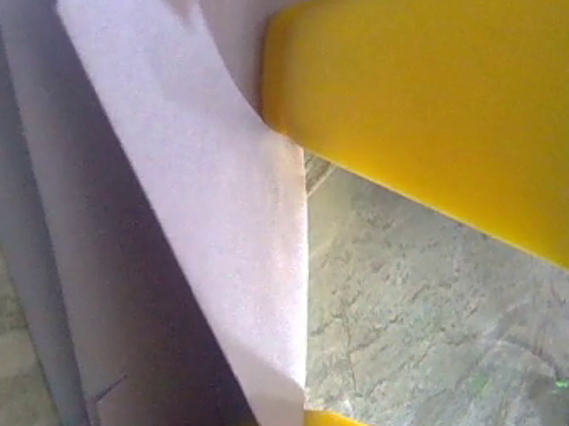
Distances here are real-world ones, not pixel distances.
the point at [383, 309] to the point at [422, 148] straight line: 7.3cm
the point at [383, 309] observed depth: 13.4cm
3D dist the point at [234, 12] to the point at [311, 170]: 3.5cm
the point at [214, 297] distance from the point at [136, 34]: 2.8cm
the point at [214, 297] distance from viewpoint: 7.0cm
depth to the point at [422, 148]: 6.6cm
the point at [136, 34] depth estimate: 6.4cm
